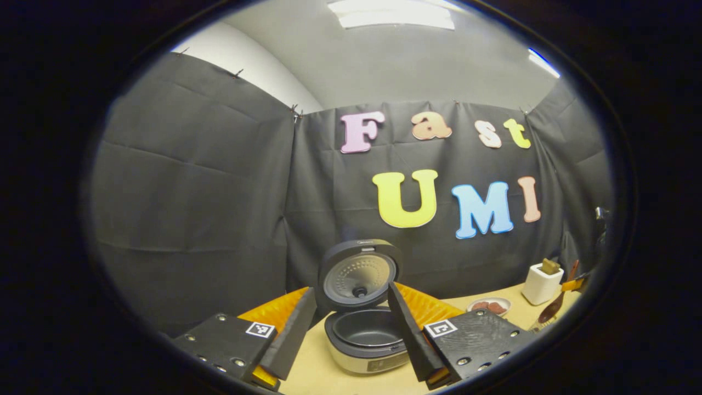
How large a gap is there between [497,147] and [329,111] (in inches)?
49.02

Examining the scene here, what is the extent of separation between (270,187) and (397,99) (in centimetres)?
268.5

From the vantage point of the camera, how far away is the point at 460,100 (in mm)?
973

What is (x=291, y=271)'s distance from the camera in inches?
36.69

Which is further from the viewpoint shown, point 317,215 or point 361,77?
point 361,77

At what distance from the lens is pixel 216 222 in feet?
1.96

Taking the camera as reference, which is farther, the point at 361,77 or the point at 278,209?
the point at 361,77

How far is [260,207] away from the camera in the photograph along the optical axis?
0.86 meters

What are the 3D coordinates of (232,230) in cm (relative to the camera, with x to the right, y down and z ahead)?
(-55.2, 16.5, 66.8)

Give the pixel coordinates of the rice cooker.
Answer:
[365, 343]

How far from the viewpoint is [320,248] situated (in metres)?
0.93

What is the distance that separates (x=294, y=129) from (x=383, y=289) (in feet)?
4.42

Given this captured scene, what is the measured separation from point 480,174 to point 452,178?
192mm

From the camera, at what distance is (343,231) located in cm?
92.8

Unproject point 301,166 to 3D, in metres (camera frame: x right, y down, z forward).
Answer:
(-0.323, -0.240, 1.092)

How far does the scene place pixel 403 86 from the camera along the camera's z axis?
2.09 metres

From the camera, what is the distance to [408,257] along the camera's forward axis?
820 millimetres

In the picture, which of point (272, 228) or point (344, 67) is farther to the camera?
point (344, 67)
